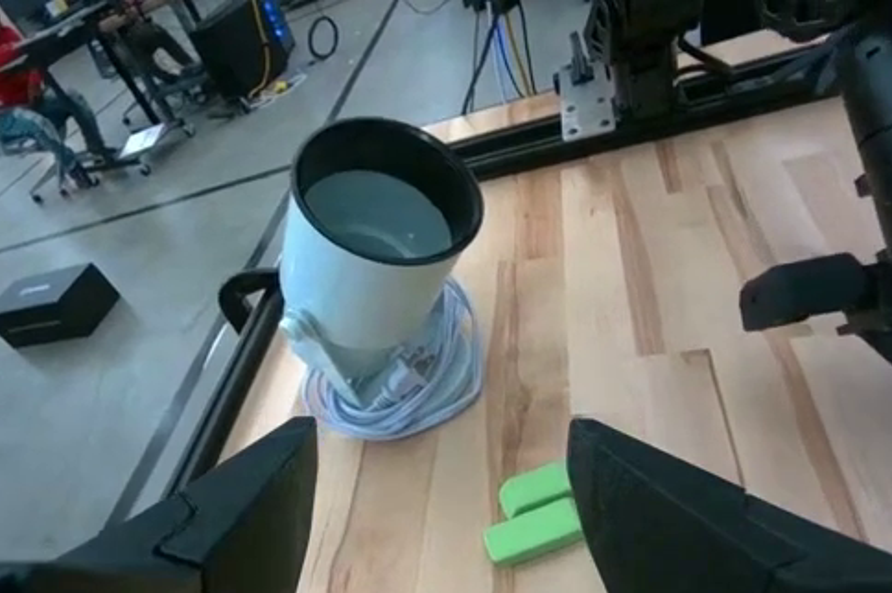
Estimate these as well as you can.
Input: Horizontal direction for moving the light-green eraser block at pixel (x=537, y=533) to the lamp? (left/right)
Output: left
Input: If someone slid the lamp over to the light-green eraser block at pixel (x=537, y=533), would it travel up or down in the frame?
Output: down
